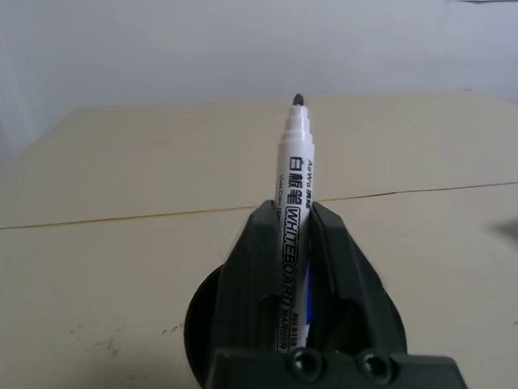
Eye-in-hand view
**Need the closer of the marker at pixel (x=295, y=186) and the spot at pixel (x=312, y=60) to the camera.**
the marker at pixel (x=295, y=186)

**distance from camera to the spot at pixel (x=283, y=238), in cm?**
11.5 cm

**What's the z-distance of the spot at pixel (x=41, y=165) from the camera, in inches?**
21.5 in

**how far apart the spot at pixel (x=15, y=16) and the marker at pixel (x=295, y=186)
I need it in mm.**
967 mm

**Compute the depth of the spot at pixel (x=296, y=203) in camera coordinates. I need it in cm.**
11.5 cm

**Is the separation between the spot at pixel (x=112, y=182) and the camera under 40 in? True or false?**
true

